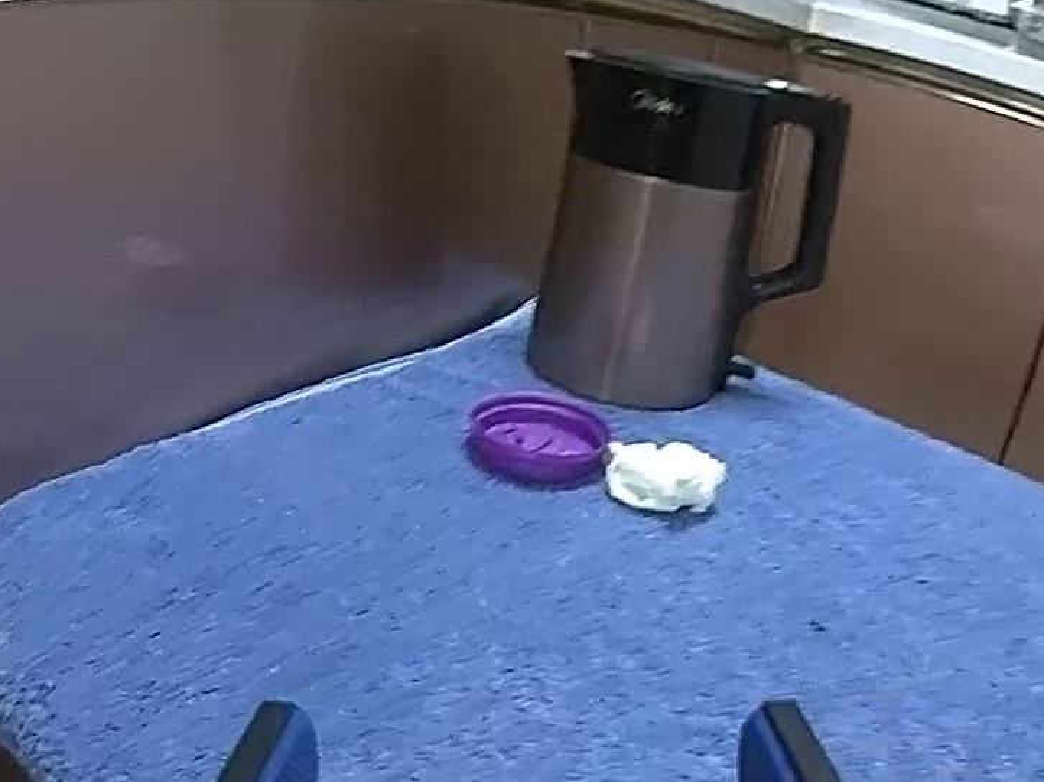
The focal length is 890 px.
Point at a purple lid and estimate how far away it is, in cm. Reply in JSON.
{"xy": [537, 439], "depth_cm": 54.4}
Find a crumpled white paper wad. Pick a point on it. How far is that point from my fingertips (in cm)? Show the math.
Where the fingertips would meet: at (528, 714), depth: about 13.1 cm
Crumpled white paper wad: at (666, 476), depth: about 49.0 cm
Ahead = object depth - fingertip depth = 49.0 - 13.1 = 35.9 cm
Right of the fingertips: about 7.6 cm
Down from the fingertips: about -3.8 cm
Distance = sqrt(ahead^2 + right^2 + down^2) = sqrt(35.9^2 + 7.6^2 + (-3.8)^2) = 36.9 cm
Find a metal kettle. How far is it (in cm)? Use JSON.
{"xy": [670, 228], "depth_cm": 57.0}
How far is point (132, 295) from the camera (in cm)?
45.0
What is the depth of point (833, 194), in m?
0.579
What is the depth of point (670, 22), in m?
0.820
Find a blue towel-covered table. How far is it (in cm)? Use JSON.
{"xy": [542, 737], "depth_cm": 33.8}
